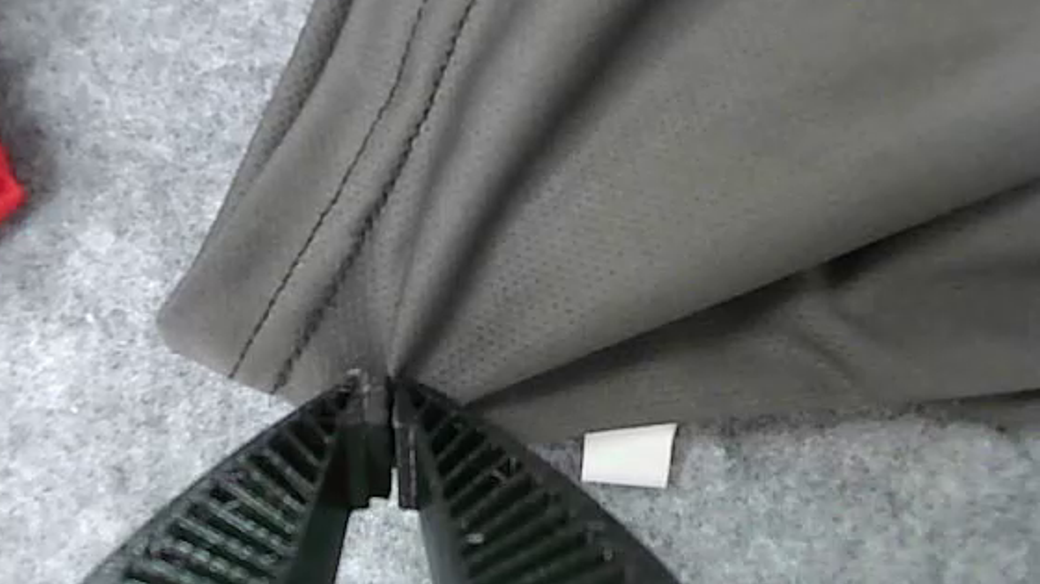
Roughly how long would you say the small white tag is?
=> Maybe 1.5 centimetres.
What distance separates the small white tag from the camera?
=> I'd say 13.8 centimetres.
